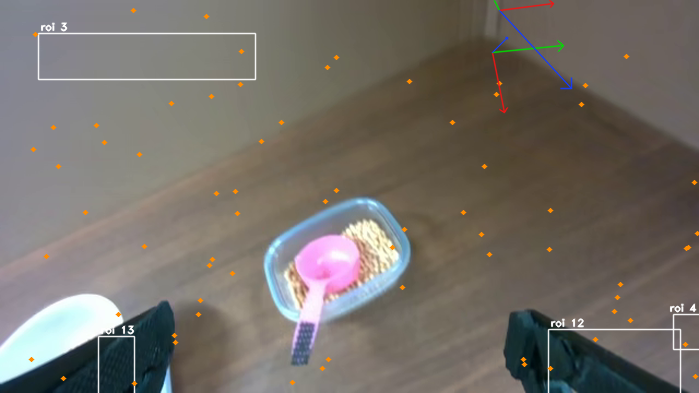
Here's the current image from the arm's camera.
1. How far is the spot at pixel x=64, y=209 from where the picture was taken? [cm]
Approximately 59.9 cm
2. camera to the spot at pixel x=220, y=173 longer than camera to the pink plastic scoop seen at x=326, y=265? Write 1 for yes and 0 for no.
1
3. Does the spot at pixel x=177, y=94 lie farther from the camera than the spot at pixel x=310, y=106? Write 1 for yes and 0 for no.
0
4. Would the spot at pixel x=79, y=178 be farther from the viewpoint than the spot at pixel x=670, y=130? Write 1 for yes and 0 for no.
1
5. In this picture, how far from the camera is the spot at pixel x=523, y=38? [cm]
Approximately 64.9 cm
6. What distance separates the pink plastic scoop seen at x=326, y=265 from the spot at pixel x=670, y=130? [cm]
Approximately 50.3 cm
